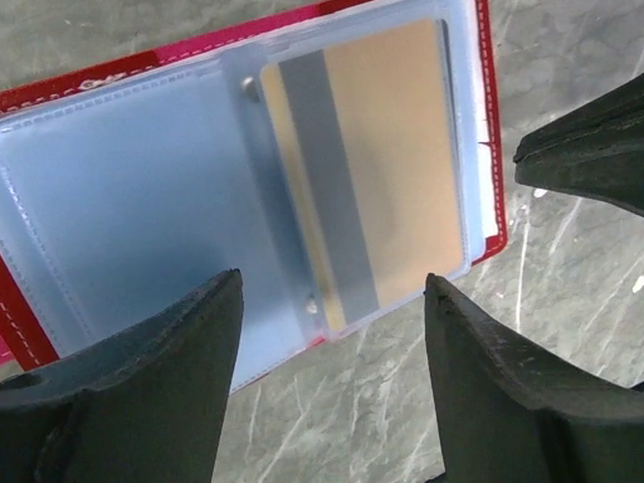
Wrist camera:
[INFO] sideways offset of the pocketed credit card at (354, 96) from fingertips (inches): right 0.2
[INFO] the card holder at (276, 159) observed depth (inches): 5.8
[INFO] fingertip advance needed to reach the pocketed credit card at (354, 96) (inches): 1.6
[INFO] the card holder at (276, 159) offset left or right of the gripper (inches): left 0.6
